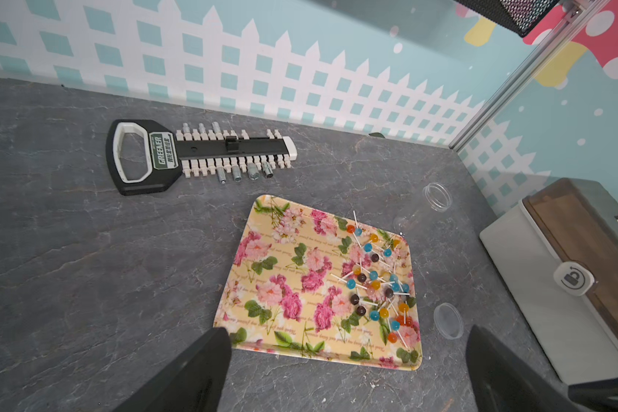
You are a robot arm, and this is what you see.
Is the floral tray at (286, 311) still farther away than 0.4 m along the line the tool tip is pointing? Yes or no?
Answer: no
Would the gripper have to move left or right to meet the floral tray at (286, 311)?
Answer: left
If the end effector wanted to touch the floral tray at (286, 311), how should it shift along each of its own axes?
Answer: 0.080 m left; 0.189 m down; 0.176 m forward
